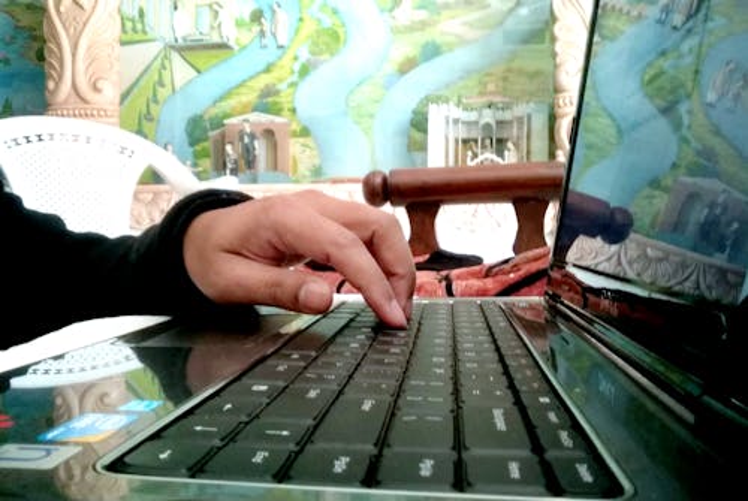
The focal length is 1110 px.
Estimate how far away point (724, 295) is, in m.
0.224
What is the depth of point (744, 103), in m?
0.225
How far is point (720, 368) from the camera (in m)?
0.217
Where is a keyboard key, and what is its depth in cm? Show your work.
Pixel: (246, 462)
Edge pixels: (196, 474), (287, 456)
Span in pixels = sqrt((287 - 196)^2 + (474 - 456)^2) = 93 px
Physical span ≈ 1.6 cm
Distance from the camera = focal length * physical span / span in pixels = 1110 * 1.6 / 93 = 19.1 cm
